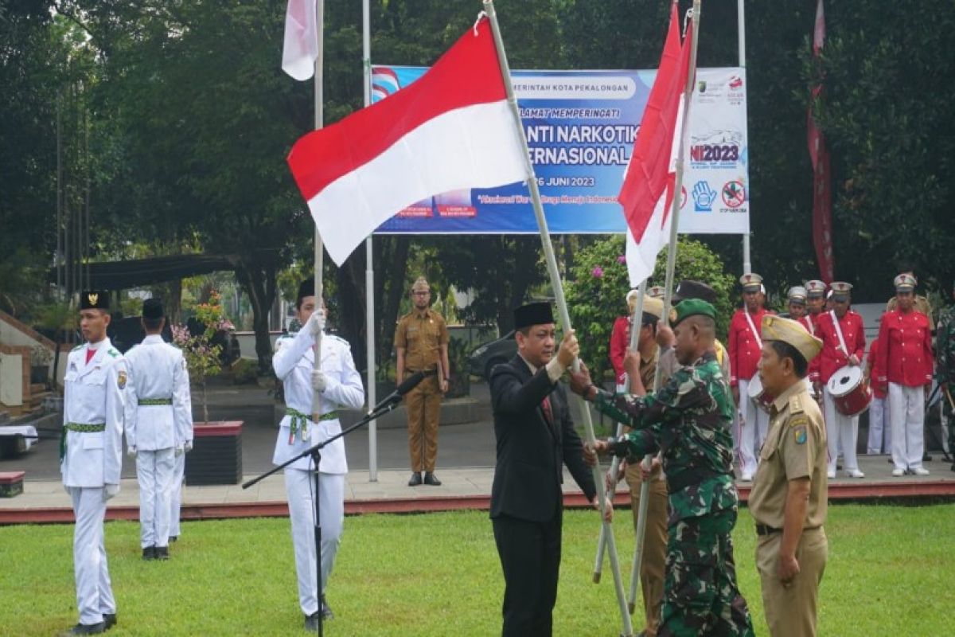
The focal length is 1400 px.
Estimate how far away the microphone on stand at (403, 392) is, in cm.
729.7
